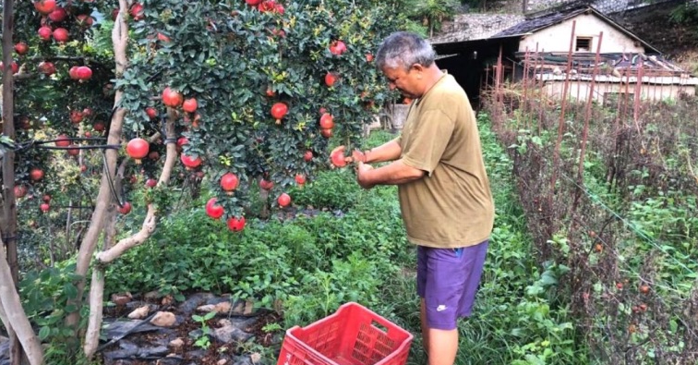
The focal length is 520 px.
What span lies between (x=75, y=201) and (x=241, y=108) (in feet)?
12.1

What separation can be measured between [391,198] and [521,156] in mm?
1490

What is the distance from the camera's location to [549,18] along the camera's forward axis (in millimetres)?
15171

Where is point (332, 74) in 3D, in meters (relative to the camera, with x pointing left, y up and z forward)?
(0.08, 0.52, 2.49)

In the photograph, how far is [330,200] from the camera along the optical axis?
6008 mm

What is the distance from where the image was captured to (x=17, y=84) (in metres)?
2.92

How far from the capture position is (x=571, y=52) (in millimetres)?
5179

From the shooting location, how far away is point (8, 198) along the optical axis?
254cm

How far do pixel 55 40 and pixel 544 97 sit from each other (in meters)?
7.35

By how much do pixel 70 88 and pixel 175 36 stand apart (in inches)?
56.3

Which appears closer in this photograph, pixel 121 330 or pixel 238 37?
pixel 238 37

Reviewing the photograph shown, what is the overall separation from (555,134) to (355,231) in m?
3.94

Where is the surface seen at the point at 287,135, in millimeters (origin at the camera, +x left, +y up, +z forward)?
(286, 220, 2425)

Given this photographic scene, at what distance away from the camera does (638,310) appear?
7.58 ft

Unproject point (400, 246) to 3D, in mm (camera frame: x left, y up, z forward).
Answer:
(-449, -559, 4609)

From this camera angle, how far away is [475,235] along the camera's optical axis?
2393 mm

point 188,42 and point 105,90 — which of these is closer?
point 188,42

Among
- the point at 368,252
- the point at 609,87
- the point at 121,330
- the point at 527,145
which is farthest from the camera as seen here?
the point at 609,87

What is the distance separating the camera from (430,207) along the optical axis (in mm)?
2370

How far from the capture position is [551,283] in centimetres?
320

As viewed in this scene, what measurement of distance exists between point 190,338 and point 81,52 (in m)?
1.79

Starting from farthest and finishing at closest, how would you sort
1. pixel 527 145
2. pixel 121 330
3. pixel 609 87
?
1. pixel 609 87
2. pixel 527 145
3. pixel 121 330
